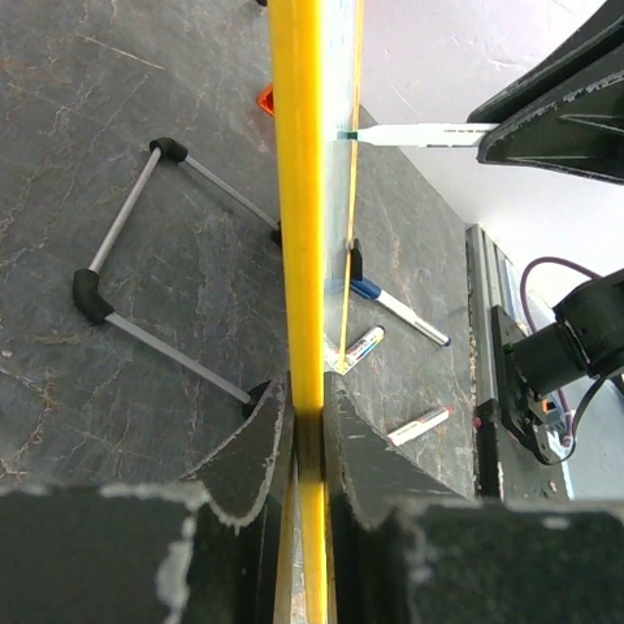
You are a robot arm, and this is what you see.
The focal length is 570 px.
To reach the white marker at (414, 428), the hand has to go right.
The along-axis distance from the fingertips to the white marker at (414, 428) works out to 4.2 in.
